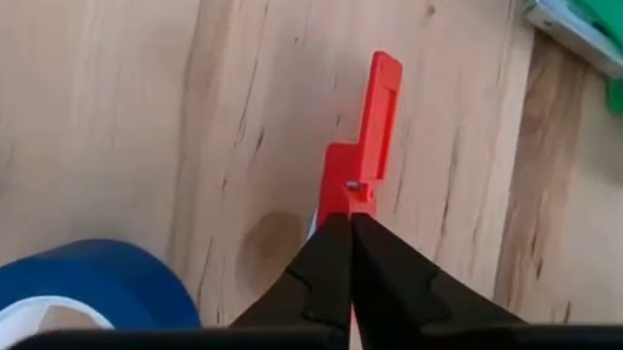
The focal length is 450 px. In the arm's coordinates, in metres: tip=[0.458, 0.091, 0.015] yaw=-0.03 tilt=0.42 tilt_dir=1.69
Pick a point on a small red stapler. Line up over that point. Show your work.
Small red stapler: at (368, 132)
Where the gripper would land: (354, 219)
Offset right in the image ≈ 0.003 m
Offset up in the image ≈ 0.023 m
Image right, in the arm's axes = (cos(yaw), sin(yaw)) = (cos(-0.03), sin(-0.03)) = (1.000, -0.030)
Image up, in the arm's axes = (-sin(yaw), cos(yaw)) = (0.030, 1.000)
Move = offset right × image right + offset up × image up = 0.003 × (1.000, -0.030) + 0.023 × (0.030, 1.000) = (0.004, 0.023) m
Target = tip + move = (0.458, 0.091) + (0.004, 0.023) = (0.462, 0.114) m
Distance to move = √(0.004² + 0.023²) = 0.023 m
Lined up before the move (within 0.02 m)? 0.023 ≥ 0.02, so no
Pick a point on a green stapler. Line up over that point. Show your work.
Green stapler: at (614, 36)
Where the gripper would land: (354, 219)
Offset right in the image ≈ 0.066 m
Offset up in the image ≈ 0.048 m
Image right, in the arm's axes = (cos(yaw), sin(yaw)) = (cos(-0.03), sin(-0.03)) = (1.000, -0.030)
Image up, in the arm's axes = (-sin(yaw), cos(yaw)) = (0.030, 1.000)
Move = offset right × image right + offset up × image up = 0.066 × (1.000, -0.030) + 0.048 × (0.030, 1.000) = (0.067, 0.046) m
Target = tip + move = (0.458, 0.091) + (0.067, 0.046) = (0.525, 0.137) m
Distance to move = √(0.067² + 0.046²) = 0.081 m
Lined up before the move (within 0.02 m)? 0.081 ≥ 0.02, so no
